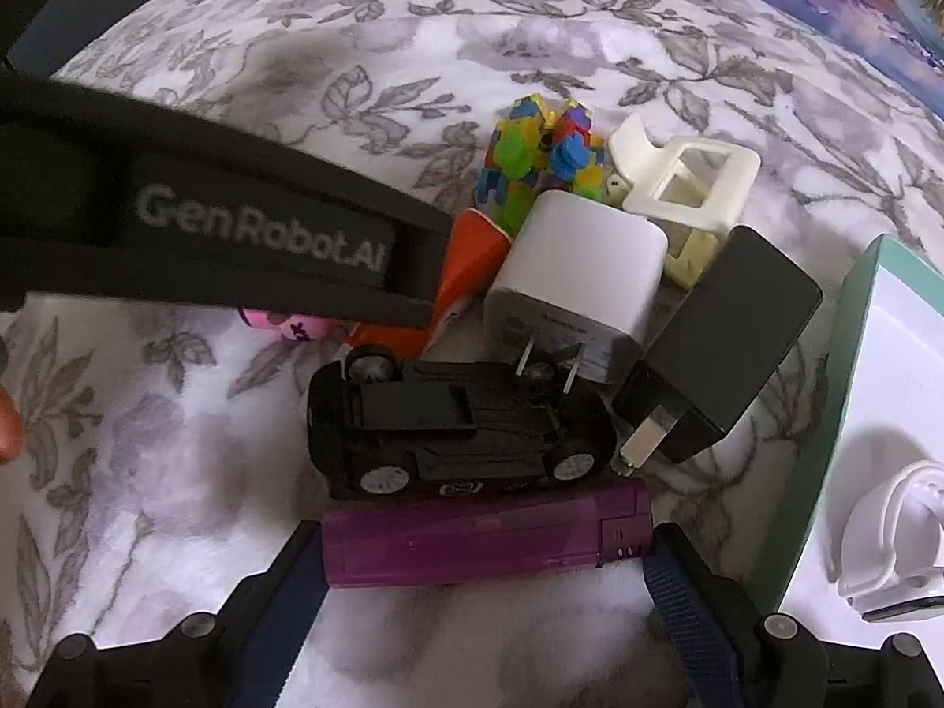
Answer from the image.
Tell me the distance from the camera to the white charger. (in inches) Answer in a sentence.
It's 4.6 inches away.
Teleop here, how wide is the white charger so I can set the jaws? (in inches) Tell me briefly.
Looks like 1.5 inches.
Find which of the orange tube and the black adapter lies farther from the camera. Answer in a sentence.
The orange tube is more distant.
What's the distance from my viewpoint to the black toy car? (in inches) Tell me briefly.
Approximately 4.2 inches.
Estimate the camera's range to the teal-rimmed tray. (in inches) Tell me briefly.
About 4.2 inches from the camera.
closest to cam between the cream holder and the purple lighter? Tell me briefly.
Should be the purple lighter.
